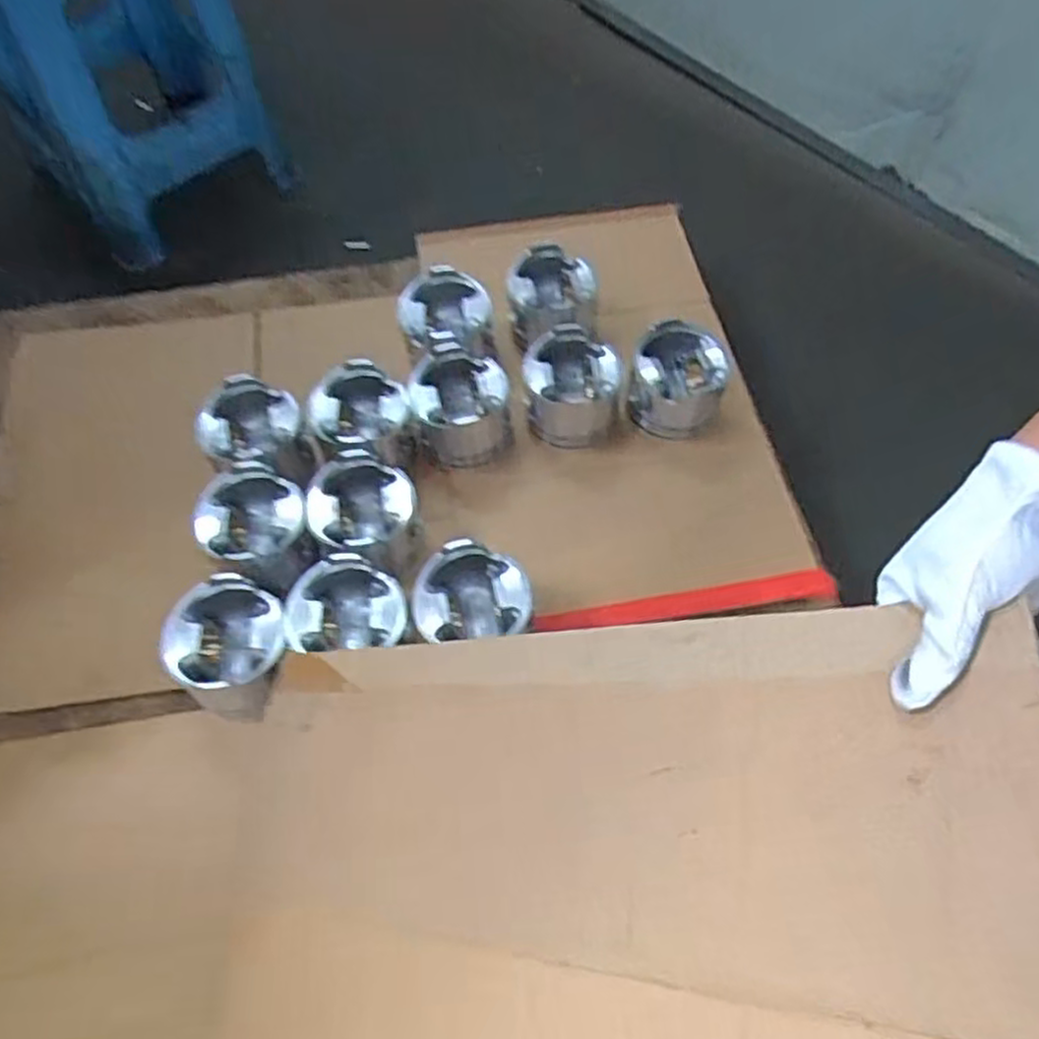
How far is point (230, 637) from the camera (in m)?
0.698
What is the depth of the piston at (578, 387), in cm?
91.1
